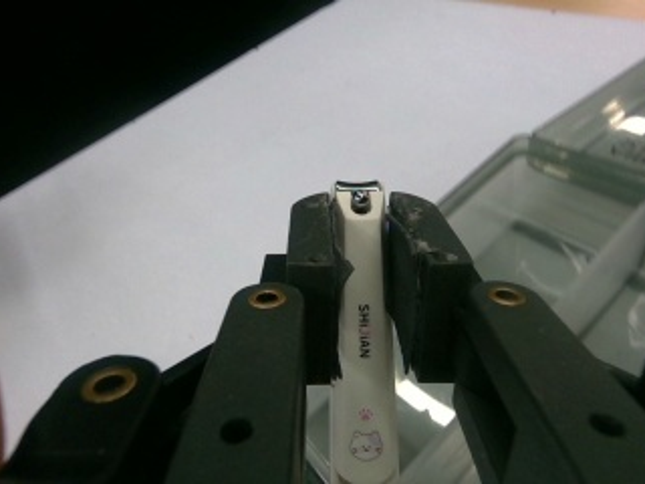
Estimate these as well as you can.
pixel <242, 380> depth value = 6cm.
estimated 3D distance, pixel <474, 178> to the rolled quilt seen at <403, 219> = No rolled quilt in this image.
est. distance the white nail clipper seen at <361, 333> to pixel <450, 238> = 3cm.
larger camera distance pixel <639, 226> or pixel <381, 454> = Pixel <639, 226>.
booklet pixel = Not in view.
